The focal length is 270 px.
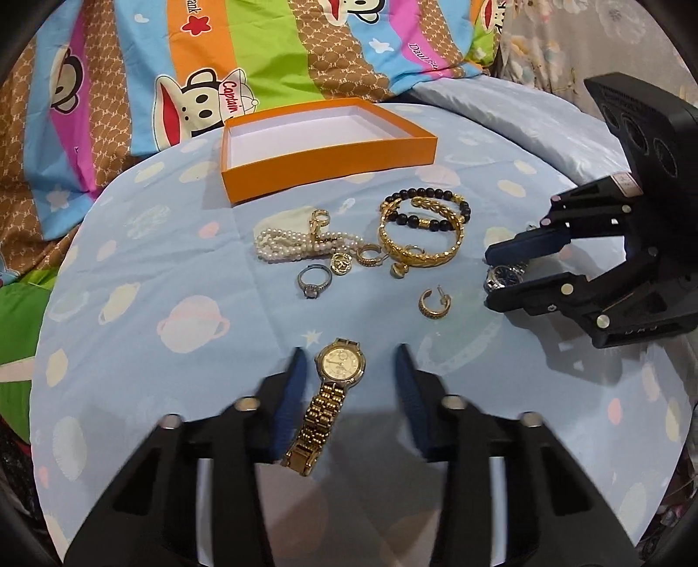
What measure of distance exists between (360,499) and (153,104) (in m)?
0.619

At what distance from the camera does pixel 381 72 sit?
0.446m

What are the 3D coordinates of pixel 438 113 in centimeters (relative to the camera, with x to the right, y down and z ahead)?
(16.4, -31.3, 40.3)

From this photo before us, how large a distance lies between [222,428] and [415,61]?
2.516 ft

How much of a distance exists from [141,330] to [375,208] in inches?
7.38

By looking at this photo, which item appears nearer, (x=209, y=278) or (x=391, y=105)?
(x=209, y=278)

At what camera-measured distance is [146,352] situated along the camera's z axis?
0.404ft

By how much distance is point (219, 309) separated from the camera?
14.4cm

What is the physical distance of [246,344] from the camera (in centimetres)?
13.0

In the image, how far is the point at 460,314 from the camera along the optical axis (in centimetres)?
14.0

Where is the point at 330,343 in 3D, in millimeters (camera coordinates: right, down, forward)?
(-9, 30, 132)

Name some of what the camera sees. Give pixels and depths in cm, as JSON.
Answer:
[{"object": "pale blue planet-print bedsheet", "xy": [174, 370], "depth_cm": 11.8}, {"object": "shallow orange cardboard box", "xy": [327, 163], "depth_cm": 21.3}, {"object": "gold-toned metal wristwatch", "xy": [333, 392], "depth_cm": 11.2}]

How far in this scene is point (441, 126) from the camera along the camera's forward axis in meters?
0.345

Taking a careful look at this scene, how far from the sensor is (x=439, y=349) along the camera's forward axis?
128 mm

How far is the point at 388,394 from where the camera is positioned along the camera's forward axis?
0.115 m

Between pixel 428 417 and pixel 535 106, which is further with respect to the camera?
pixel 535 106

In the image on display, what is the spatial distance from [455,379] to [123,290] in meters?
0.230

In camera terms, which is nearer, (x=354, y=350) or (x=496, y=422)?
(x=496, y=422)
